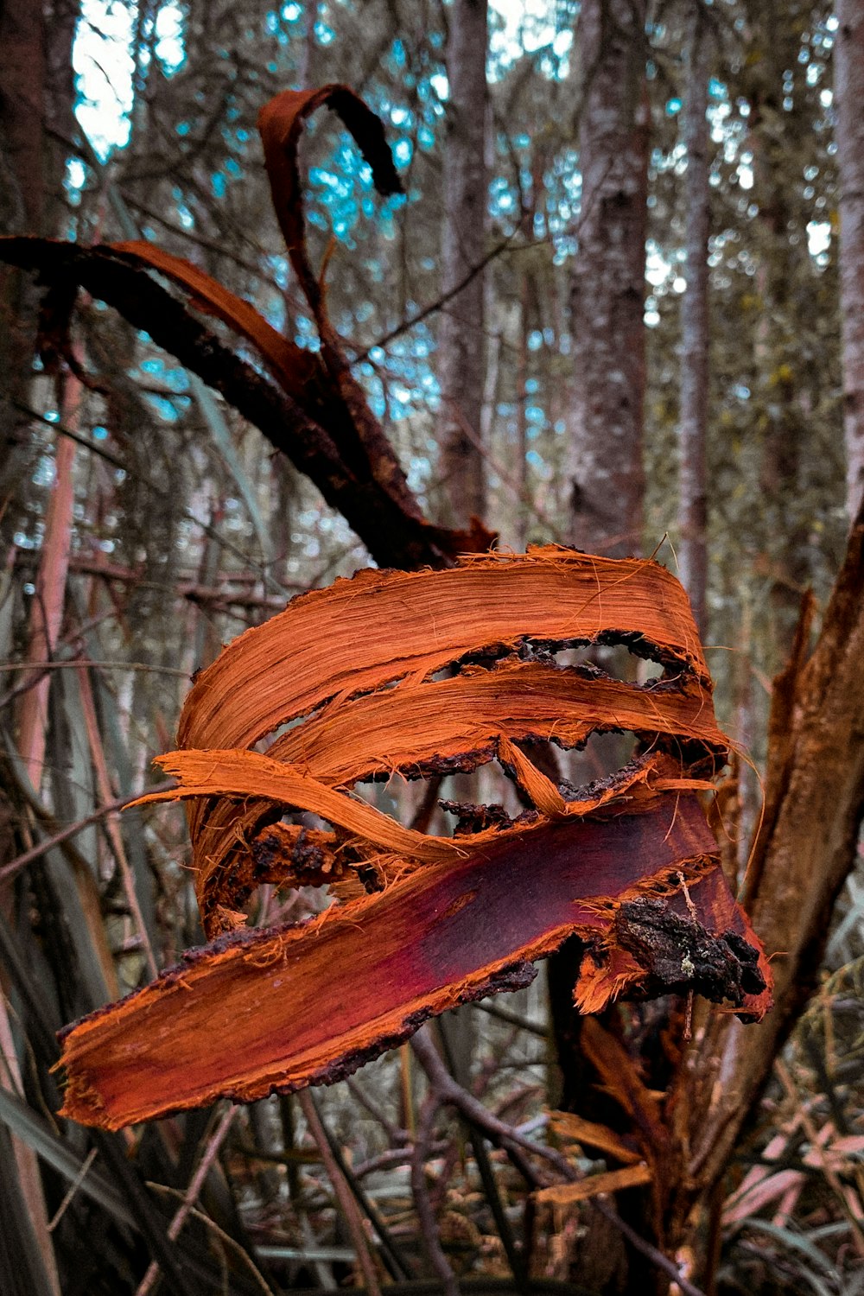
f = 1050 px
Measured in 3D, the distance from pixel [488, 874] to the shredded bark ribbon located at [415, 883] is 0.034 meters.
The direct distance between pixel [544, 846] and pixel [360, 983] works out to 0.098 meters.
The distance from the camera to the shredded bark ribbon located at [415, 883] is 0.428 meters.
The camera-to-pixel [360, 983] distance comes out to 0.416 meters.
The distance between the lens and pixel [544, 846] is 0.455 meters.
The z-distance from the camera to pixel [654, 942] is 0.424 meters.
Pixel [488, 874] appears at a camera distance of 0.442 meters.
